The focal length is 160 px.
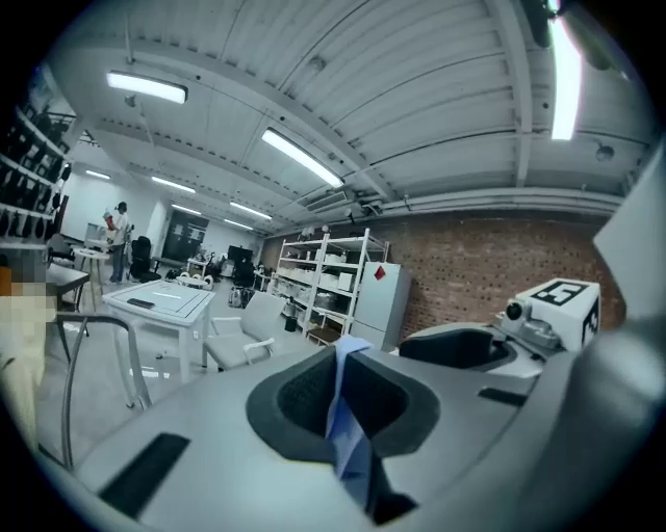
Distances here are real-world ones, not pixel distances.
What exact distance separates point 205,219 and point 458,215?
6.627 metres

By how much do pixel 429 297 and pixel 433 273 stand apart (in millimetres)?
352

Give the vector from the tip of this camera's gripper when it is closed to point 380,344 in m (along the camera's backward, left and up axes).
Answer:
(-1.675, -0.551, -0.912)

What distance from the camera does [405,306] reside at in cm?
216.0

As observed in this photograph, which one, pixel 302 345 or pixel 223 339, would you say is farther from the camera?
pixel 302 345

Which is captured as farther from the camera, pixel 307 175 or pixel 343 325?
pixel 307 175

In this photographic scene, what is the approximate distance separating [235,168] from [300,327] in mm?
3544

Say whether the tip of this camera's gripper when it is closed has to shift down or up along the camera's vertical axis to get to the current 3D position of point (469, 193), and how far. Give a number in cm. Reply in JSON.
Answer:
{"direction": "up", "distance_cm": 95.3}

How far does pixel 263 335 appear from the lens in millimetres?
1224

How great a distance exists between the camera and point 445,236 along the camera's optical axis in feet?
6.581

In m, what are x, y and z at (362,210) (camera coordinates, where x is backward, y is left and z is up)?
(-2.939, -0.536, 1.112)

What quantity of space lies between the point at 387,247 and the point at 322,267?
1286 millimetres

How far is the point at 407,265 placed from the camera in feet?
7.803

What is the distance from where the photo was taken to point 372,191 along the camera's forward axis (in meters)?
2.720

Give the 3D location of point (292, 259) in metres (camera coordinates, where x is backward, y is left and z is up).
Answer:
(-3.748, 1.036, 0.189)

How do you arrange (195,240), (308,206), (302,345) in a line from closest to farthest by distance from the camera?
(302,345) < (308,206) < (195,240)

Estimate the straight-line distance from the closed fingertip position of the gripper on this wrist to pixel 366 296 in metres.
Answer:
2.050

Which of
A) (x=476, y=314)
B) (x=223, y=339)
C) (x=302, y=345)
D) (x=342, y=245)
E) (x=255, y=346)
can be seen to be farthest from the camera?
(x=342, y=245)

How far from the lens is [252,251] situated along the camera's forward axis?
513.2 cm

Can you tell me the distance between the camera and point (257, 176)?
279.6cm

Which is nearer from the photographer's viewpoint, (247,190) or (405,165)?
(405,165)

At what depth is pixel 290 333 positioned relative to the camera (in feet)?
9.235

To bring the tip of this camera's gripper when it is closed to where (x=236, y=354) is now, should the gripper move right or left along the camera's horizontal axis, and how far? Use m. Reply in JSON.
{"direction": "left", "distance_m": 0.771}

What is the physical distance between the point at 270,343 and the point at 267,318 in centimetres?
23.0

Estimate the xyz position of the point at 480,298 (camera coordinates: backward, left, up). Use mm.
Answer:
(-1526, -1818, -401)

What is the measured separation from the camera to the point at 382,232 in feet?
9.418

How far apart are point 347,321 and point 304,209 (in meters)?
3.270
